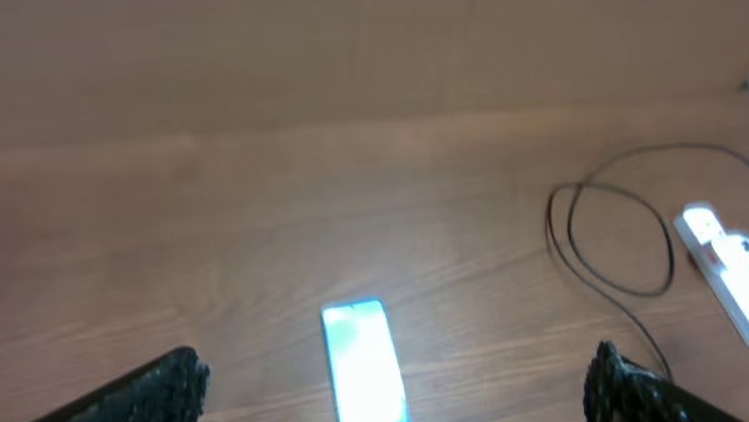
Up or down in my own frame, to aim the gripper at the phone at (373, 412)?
down
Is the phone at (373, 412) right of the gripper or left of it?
left
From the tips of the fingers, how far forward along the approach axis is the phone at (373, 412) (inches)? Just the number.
9.4
